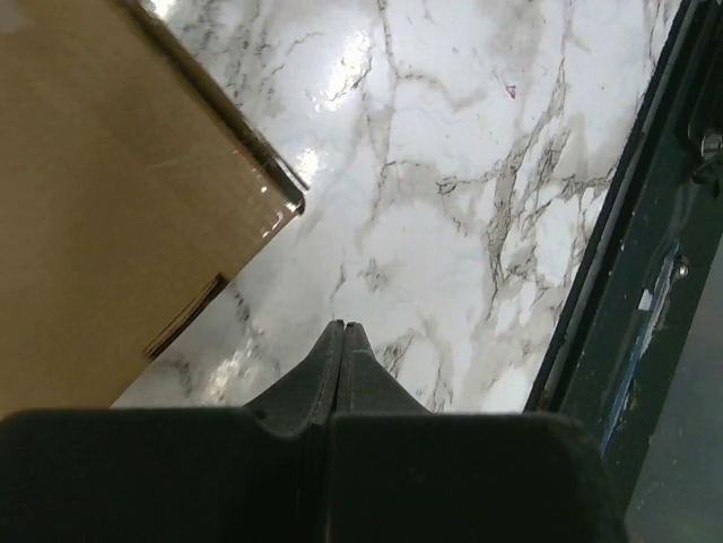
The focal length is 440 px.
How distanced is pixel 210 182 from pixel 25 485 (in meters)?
0.100

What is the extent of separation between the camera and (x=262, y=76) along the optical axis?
17.7 cm

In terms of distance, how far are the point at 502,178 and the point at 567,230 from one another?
0.068 m

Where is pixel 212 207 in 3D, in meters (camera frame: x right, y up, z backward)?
(-0.041, 0.019, -0.120)

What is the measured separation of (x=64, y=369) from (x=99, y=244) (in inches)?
1.28

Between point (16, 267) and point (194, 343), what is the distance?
8.1 cm

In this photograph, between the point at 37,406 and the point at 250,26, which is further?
the point at 250,26

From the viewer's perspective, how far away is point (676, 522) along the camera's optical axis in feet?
1.318

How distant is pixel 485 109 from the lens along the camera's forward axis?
0.236m

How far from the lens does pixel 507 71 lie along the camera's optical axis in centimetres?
24.0

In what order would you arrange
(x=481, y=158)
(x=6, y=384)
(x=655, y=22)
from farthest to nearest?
(x=655, y=22) > (x=481, y=158) > (x=6, y=384)

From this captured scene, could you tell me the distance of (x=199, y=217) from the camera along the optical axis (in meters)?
0.119

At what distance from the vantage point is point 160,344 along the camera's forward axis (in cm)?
12.0

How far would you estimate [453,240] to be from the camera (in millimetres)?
236

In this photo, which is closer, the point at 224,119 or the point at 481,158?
the point at 224,119

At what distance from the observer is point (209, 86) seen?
119 mm

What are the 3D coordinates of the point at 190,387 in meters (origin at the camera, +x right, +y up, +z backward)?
(-0.070, -0.045, -0.178)

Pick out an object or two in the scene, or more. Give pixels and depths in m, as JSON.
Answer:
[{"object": "box", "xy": [102, 192], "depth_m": 0.108}]
